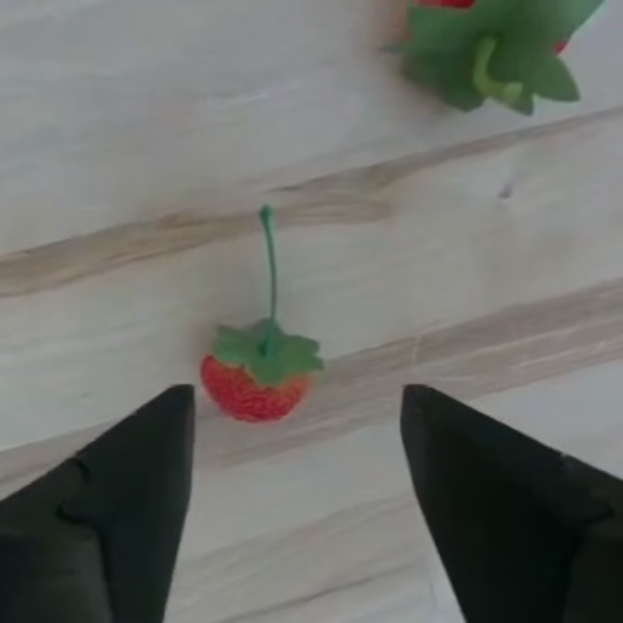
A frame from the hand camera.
How far left or right should I steer the arm to line up with the spot at pixel (255, 381)?
left: 0.4 inches
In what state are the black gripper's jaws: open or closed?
The gripper's jaws are open.
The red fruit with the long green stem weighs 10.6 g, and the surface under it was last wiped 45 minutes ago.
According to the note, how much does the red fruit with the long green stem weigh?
10.6 g
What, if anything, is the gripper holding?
nothing
How much reach is still needed along the approach axis to get level with the spot at pixel (255, 381)?
0.9 inches
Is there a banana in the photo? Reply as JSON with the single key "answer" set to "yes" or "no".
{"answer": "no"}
